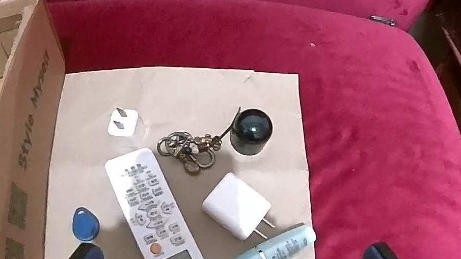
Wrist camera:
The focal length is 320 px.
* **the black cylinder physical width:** 3.7 centimetres
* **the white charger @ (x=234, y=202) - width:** 5.2 centimetres
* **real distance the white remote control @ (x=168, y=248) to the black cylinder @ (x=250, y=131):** 13.0 centimetres
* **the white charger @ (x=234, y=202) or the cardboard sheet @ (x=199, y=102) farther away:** The cardboard sheet
